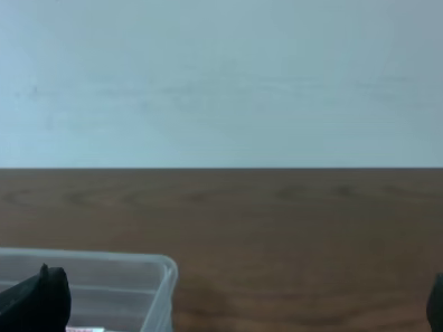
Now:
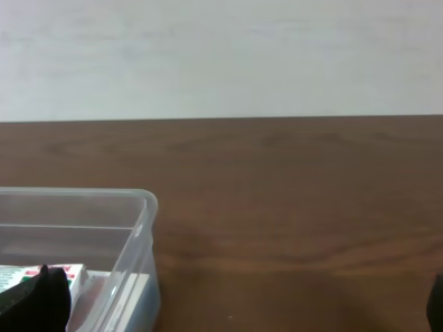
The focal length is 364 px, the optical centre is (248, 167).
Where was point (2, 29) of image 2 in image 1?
[32, 85]
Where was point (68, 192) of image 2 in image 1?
[92, 256]
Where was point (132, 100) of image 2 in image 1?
[149, 150]
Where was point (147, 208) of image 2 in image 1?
[167, 274]
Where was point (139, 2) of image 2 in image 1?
[160, 62]
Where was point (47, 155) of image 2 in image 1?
[67, 205]
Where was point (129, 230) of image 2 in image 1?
[149, 295]
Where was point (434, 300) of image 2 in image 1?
on the gripper
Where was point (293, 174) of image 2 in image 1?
[306, 229]
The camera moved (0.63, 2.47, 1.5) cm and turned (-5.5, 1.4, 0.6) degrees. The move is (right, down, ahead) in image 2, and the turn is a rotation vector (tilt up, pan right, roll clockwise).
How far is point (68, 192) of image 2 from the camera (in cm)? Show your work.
In image 1: (92, 256)
Lens distortion: small
Without the rotation = (92, 256) rotated by (5.5, -1.4, -0.6) degrees = (85, 222)
Parallax in y = 222 - 192 = 30 px
Pixels from centre = 222 - 167 = 55 px
Depth = (focal length * move down - pixels from centre * move ahead) / parallax = (364 * 2.47 - 55 * 1.5) / 30 = (899.08 - 82.5) / 30 = 816.58 / 30 = 27.2 cm
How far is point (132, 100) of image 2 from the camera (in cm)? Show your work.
In image 1: (149, 150)
Lens distortion: small
Without the rotation = (149, 150) rotated by (5.5, -1.4, -0.6) degrees = (138, 116)
Parallax in y = 116 - 100 = 16 px
Pixels from centre = 116 - 167 = -51 px
Depth = (focal length * move down - pixels from centre * move ahead) / parallax = (364 * 2.47 - (-51) * 1.5) / 16 = (899.08 - (-76.5)) / 16 = 975.58 / 16 = 61.0 cm
